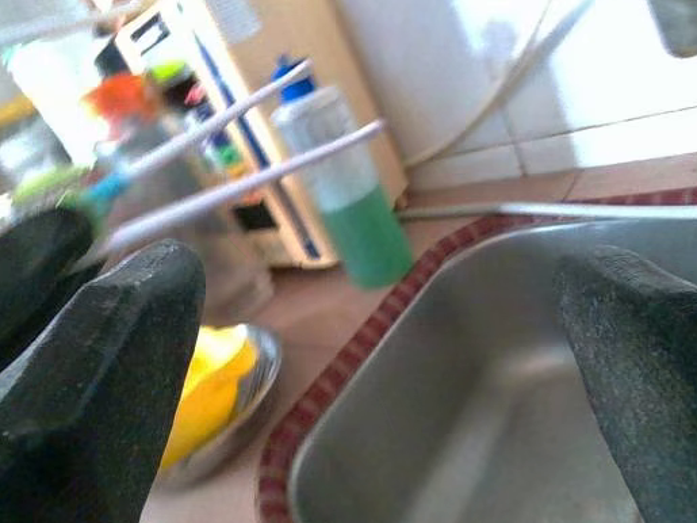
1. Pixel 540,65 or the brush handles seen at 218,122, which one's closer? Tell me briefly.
The brush handles seen at 218,122 is closer to the camera.
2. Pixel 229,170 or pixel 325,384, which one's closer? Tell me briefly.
Pixel 325,384 is closer to the camera.
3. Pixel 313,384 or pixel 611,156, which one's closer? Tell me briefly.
Pixel 313,384 is closer to the camera.
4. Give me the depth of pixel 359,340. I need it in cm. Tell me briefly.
That's 42.6 centimeters.
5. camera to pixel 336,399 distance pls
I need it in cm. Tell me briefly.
The depth is 39.4 centimeters.
